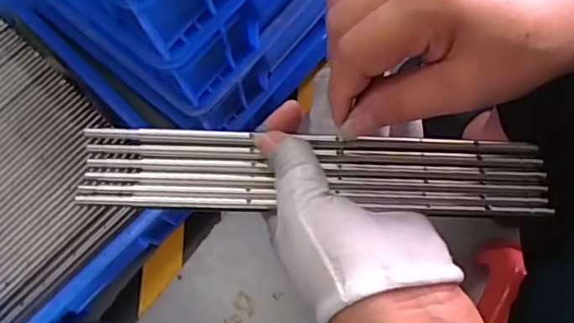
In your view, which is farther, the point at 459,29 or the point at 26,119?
the point at 26,119

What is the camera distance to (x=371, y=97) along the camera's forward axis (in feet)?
0.854

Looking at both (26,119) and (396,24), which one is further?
(26,119)

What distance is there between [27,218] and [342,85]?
21.83 inches

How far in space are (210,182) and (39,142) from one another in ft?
1.592

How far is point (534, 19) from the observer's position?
229mm

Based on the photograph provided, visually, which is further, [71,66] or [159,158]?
[71,66]

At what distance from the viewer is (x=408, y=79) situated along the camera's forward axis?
252mm

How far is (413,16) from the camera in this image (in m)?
0.227

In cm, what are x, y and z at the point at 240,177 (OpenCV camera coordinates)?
(-2.5, 0.9, 29.6)

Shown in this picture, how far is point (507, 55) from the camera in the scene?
0.755 ft

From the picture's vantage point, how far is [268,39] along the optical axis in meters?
0.555

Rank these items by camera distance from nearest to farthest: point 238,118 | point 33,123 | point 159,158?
1. point 159,158
2. point 238,118
3. point 33,123

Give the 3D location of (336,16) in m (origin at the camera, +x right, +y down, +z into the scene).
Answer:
(0.023, -0.069, 0.260)

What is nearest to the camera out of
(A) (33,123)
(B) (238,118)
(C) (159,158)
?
(C) (159,158)

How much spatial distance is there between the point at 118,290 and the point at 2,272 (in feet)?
0.442

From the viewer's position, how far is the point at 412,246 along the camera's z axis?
249 mm

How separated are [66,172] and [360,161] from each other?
0.496m

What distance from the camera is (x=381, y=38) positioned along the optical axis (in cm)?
23.6

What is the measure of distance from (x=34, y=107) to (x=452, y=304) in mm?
628

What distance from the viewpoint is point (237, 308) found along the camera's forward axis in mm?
681

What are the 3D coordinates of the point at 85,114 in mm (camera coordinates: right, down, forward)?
(-257, -60, 706)
